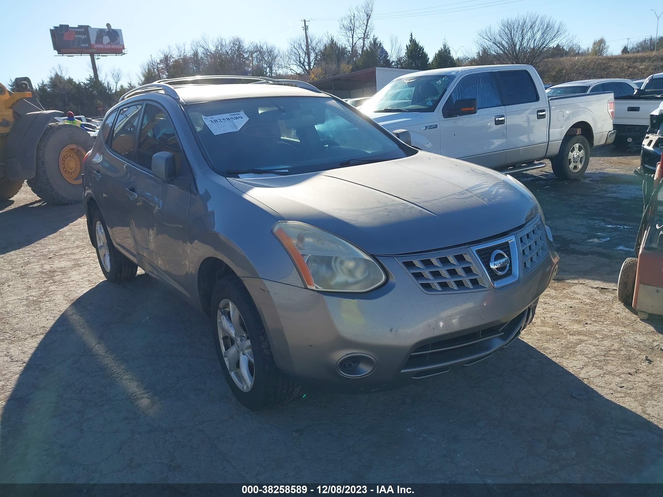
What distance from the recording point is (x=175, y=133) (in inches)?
143

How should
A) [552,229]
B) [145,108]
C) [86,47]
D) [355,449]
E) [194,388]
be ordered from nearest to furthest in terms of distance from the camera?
[355,449] < [194,388] < [145,108] < [552,229] < [86,47]

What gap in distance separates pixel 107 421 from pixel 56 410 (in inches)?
15.6

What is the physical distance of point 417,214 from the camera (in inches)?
107

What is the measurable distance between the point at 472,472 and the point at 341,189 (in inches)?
61.5

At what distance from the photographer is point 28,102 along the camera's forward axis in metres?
9.88

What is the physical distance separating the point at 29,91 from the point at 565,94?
13301 millimetres

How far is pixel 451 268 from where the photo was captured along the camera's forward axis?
2.54 metres

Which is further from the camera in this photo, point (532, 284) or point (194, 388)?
point (194, 388)

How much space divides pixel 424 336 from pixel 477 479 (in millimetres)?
677

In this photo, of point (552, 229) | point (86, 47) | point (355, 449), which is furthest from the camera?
point (86, 47)

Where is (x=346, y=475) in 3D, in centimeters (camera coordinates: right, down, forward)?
(7, 106, 253)

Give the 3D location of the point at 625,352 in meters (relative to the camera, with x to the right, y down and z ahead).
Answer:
(1.87, 0.66, 3.47)

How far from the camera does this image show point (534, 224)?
10.0 feet

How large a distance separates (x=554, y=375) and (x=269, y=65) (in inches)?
2817

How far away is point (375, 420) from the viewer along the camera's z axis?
2.96 m

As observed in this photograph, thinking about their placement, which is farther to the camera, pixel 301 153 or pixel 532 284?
pixel 301 153

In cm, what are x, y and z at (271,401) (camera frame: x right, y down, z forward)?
(-32, 81, 288)

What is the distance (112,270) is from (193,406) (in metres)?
2.58

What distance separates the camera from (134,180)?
409 cm

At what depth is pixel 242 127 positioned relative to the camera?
3.68 meters

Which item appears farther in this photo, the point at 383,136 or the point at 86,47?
the point at 86,47

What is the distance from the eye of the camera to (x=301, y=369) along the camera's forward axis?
8.61ft
